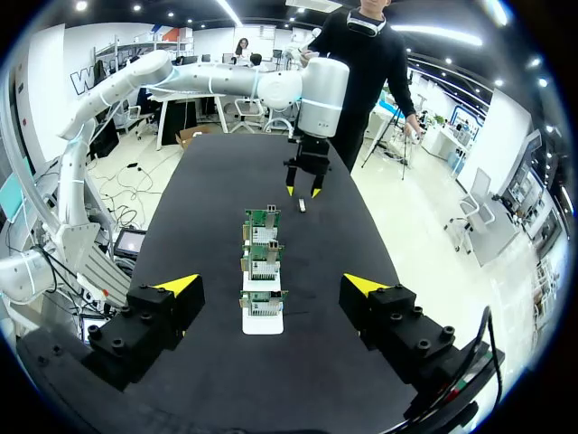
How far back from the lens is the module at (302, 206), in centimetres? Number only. 56
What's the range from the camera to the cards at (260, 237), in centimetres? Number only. 39
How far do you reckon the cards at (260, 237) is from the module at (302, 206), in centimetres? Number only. 21
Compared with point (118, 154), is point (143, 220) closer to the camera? yes
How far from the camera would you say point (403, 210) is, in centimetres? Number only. 183
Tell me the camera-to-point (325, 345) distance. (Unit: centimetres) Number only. 30
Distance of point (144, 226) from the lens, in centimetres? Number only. 130
